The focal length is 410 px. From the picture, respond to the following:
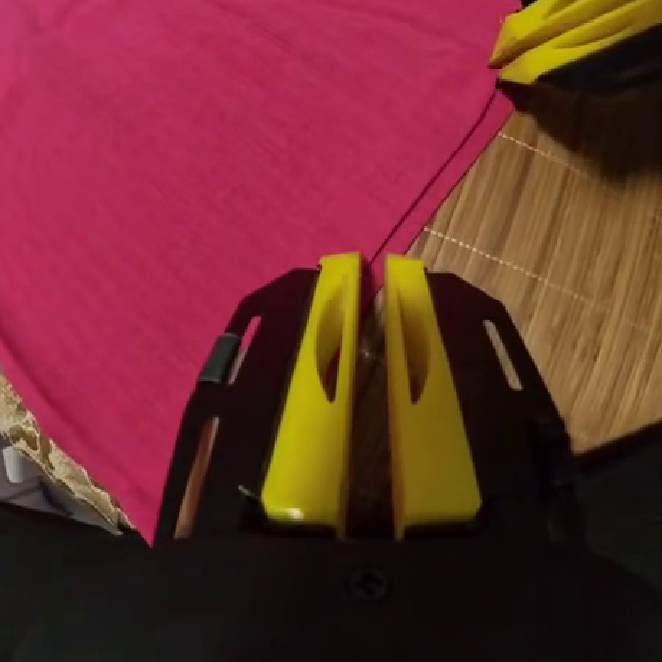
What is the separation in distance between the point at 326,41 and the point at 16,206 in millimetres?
357

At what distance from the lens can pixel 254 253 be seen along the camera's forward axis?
1.061 ft

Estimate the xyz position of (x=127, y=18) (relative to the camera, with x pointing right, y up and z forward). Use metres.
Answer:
(-0.232, 0.323, 0.325)

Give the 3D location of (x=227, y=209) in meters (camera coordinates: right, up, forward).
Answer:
(-0.088, 0.099, 0.324)

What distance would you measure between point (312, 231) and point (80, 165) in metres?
0.245

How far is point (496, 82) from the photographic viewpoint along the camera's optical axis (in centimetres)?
29.9

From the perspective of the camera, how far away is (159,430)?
1.090 ft

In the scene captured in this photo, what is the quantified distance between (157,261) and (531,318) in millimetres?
318

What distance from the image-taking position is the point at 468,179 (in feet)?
1.008

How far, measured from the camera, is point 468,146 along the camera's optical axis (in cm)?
30.5

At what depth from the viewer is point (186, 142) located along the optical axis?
32.5 centimetres

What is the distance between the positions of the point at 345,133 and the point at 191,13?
21.9cm

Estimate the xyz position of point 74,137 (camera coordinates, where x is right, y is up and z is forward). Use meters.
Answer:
(-0.264, 0.181, 0.334)

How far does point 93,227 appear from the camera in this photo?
334 mm

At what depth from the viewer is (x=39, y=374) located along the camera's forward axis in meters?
0.341

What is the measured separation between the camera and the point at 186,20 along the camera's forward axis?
319mm

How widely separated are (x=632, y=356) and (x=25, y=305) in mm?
579

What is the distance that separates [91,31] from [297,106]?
278 millimetres
